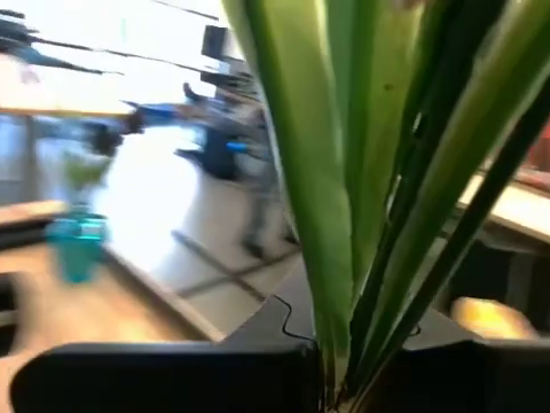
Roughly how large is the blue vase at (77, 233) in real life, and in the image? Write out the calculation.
True size: about 11.6 cm
Edges: (70, 210), (92, 277)
Apparent size = sqrt((92 - 70)^2 + (277 - 210)^2) = 71 px
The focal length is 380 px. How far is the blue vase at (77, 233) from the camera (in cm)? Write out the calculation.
Depth = focal length * true size / apparent size = 380 * 11.6 / 71 = 62.1 cm
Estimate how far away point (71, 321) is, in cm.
54.1
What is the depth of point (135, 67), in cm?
392.8
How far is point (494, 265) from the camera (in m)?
1.95
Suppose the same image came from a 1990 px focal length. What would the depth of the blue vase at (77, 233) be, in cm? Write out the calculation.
Depth = focal length * true size / apparent size = 1990 * 11.6 / 71 = 325.1 cm
